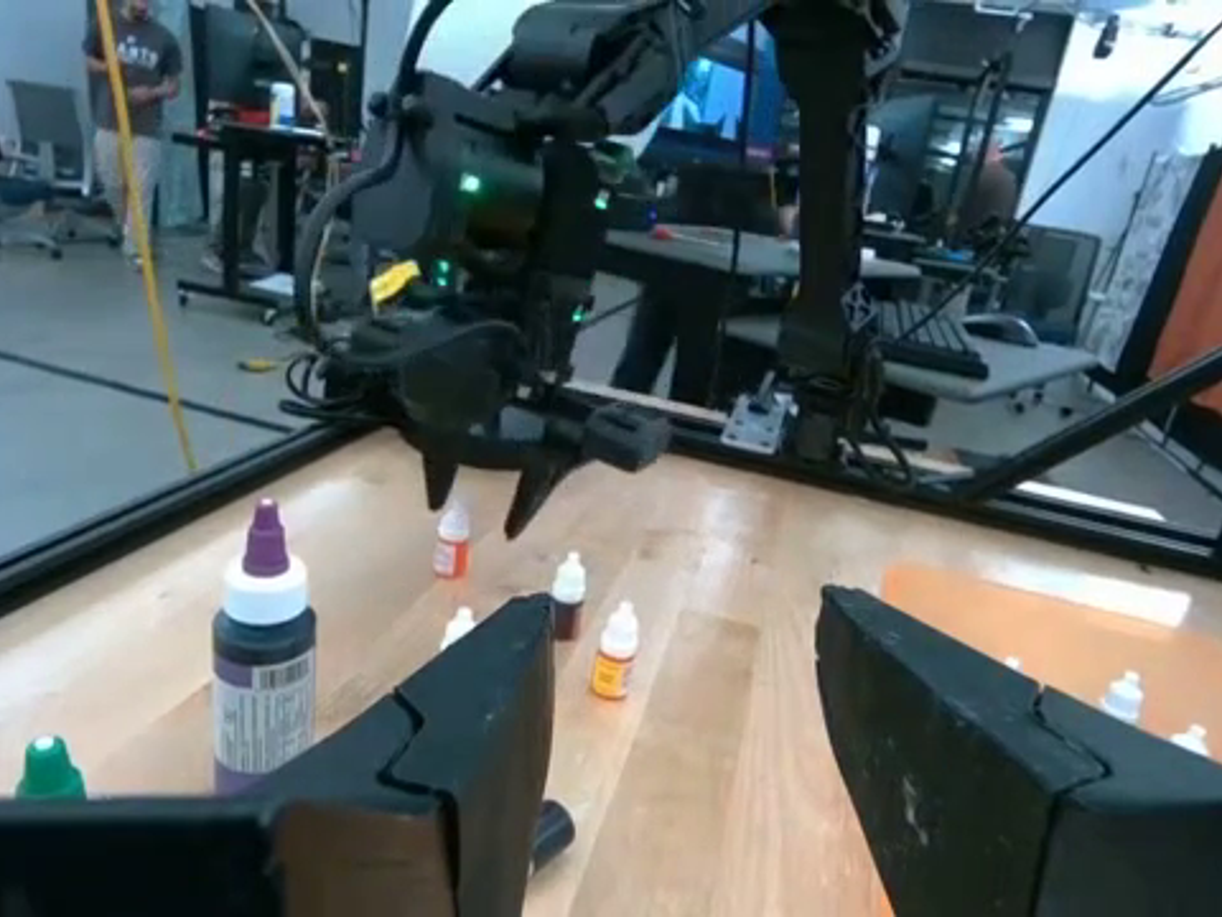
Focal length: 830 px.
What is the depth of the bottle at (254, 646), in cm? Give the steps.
Real size ≈ 3.2 cm
Edge pixels: (215, 646), (314, 646)
Apparent size = 314 - 215 = 99 px
Depth = focal length · real size / apparent size = 830 · 3.2 / 99 = 26.8 cm
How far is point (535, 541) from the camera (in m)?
0.558
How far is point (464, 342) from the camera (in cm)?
37.0
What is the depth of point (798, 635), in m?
0.491
